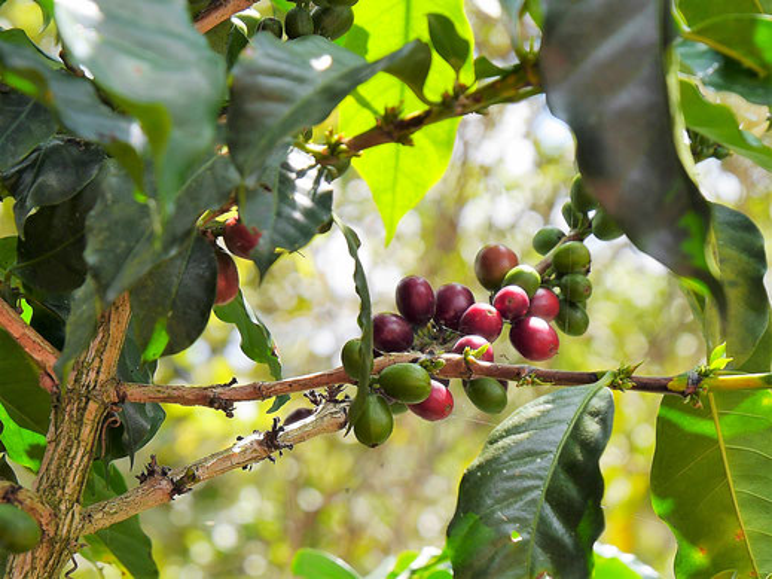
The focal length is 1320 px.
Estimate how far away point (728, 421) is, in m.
0.446
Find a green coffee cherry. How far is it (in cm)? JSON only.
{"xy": [374, 421], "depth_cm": 39.9}
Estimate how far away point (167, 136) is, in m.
0.259
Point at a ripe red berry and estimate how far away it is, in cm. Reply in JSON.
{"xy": [225, 279], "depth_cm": 41.4}
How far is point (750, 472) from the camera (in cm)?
44.6
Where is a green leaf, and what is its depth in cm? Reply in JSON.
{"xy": [360, 322], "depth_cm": 36.7}
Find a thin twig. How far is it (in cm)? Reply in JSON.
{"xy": [211, 468], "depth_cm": 40.7}
